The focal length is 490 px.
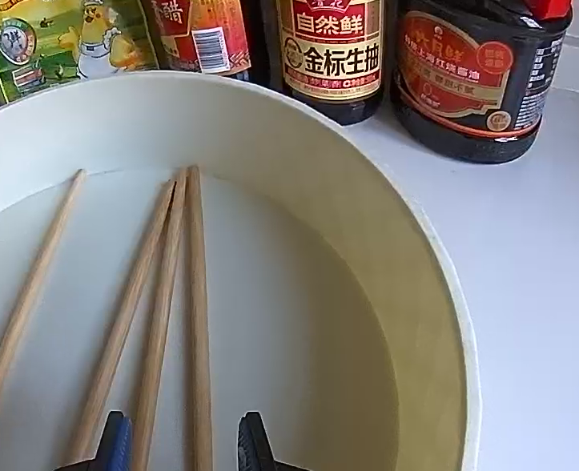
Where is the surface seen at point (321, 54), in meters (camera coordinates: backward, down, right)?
(-0.262, -0.100, 0.021)

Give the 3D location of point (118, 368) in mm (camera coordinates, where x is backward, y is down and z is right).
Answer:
(-187, 54, -69)

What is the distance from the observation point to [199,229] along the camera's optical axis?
0.734ft

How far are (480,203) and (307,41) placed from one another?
0.129m

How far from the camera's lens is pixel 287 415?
0.176 meters

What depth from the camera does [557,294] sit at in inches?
9.13

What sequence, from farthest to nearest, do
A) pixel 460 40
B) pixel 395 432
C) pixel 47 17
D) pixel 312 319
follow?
pixel 47 17, pixel 460 40, pixel 312 319, pixel 395 432

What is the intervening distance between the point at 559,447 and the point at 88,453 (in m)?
0.205

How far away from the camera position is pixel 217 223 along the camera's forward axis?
0.230 metres

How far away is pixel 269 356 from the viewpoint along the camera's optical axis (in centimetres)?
19.0

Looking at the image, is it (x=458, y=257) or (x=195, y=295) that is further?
(x=458, y=257)

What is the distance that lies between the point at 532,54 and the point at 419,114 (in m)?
0.082

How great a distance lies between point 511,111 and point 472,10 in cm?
6.3

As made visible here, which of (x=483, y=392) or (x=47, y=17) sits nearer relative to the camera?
(x=483, y=392)

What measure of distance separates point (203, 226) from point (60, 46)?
188mm

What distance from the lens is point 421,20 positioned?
236 mm

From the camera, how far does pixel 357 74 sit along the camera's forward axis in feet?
0.899

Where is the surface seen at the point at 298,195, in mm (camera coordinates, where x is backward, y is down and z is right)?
(-221, -18, 4)

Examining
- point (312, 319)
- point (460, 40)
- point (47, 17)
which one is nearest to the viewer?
point (312, 319)

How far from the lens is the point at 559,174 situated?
0.282 meters

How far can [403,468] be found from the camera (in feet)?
0.512

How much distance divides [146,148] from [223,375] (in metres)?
0.124
